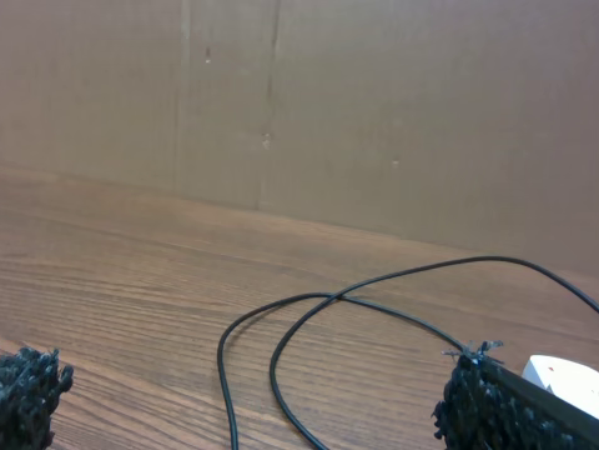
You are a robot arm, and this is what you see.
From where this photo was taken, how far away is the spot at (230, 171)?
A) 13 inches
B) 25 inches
B
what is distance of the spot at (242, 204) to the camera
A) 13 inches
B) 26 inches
B
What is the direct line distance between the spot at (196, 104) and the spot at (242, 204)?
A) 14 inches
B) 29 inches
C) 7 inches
C
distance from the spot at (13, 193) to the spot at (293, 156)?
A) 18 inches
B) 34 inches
A
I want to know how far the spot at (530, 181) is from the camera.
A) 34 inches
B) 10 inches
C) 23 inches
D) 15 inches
C
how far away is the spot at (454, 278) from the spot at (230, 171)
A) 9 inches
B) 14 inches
B
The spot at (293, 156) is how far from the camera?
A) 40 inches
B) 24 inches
B
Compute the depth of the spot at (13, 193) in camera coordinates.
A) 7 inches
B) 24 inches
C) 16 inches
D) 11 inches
B
